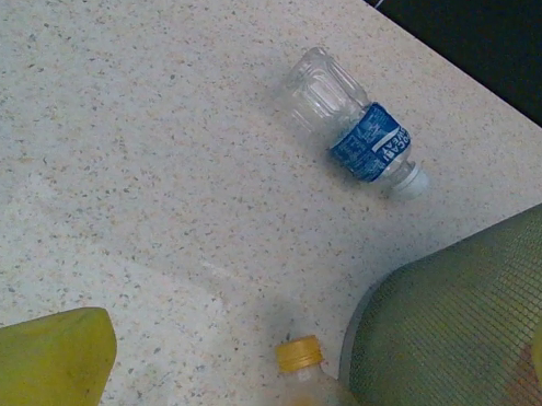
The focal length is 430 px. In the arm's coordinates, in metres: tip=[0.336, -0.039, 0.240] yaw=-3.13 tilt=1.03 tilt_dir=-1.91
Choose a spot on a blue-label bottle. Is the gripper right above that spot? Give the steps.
Blue-label bottle: pixel (349, 127)
Spot straight below the gripper: (145, 367)
Offset right in the picture ≈ 0.124 m
Offset up in the picture ≈ 0.192 m
Picture right, in the arm's axes = (cos(yaw), sin(yaw)) = (cos(-3.13), sin(-3.13)) = (-1.000, -0.012)
Picture up, in the arm's axes = (-sin(yaw), cos(yaw)) = (0.012, -1.000)
Move = offset right * picture right + offset up * picture up = 0.124 * (-1.000, -0.012) + 0.192 * (0.012, -1.000) = (-0.122, -0.193) m
Goal = tip + move = (0.336, -0.039) + (-0.122, -0.193) = (0.214, -0.232) m
Distance to move = sqrt((-0.122)^2 + (-0.193)^2) = 0.228 m
Lined up (within 0.02 m)? 0.228 >= 0.02, so no
